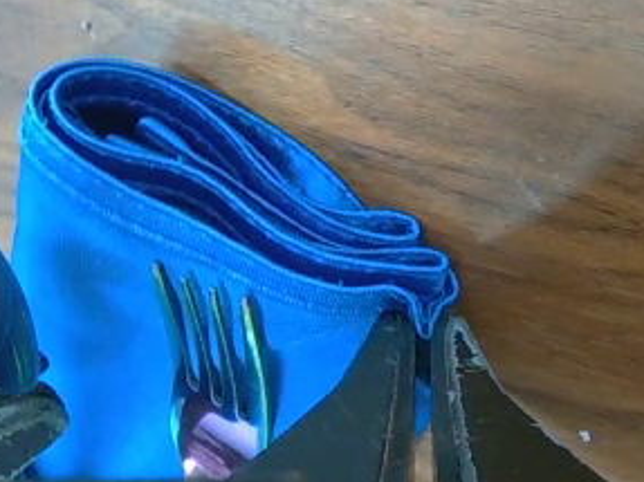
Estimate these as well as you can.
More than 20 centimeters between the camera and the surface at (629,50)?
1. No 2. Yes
1
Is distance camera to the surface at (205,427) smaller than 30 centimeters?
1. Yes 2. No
1
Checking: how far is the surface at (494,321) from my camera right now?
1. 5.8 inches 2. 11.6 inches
1
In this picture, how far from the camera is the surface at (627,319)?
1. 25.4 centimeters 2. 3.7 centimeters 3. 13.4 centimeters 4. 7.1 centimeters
3
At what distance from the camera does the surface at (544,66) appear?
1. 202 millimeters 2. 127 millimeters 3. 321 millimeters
2
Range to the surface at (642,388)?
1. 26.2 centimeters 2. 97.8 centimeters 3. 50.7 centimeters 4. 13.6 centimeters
4
